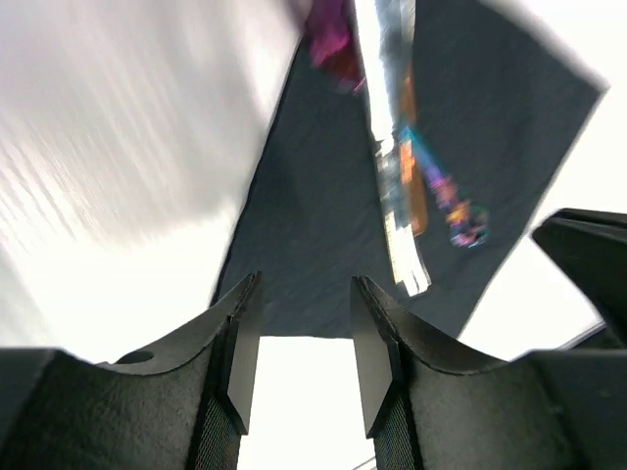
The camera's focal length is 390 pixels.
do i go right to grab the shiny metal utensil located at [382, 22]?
Yes
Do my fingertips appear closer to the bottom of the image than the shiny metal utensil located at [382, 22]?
Yes
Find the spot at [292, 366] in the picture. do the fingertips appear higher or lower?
Higher
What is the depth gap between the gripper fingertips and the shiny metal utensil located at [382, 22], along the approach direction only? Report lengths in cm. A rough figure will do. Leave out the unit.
10
